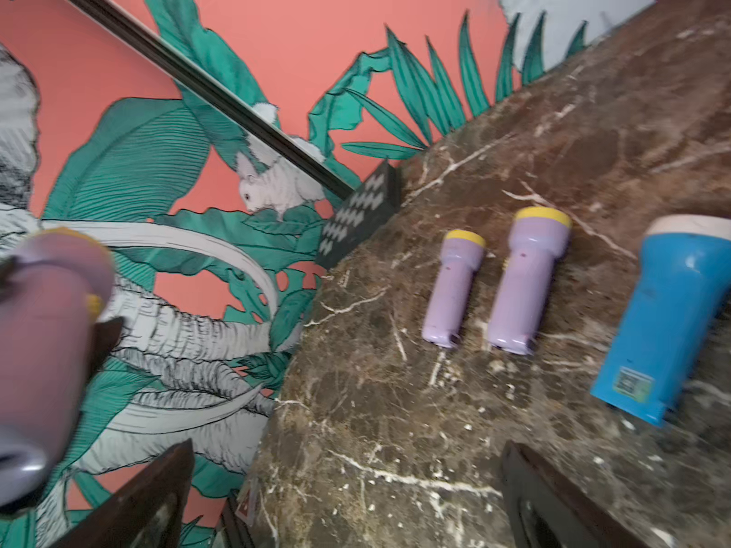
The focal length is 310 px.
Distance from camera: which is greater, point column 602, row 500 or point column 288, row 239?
Of point column 602, row 500 and point column 288, row 239, the more distant from the viewpoint is point column 288, row 239.
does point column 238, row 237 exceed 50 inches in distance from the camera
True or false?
False.
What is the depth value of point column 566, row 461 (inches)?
From the lens, point column 566, row 461 is about 8.9 inches away.
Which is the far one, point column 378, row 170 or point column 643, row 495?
Checking point column 378, row 170 against point column 643, row 495, the farther from the camera turns out to be point column 378, row 170.
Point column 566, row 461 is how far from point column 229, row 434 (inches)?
Point column 229, row 434 and point column 566, row 461 sit about 25.0 inches from each other.
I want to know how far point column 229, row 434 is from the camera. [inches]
Point column 229, row 434 lies at roughly 25.1 inches from the camera.
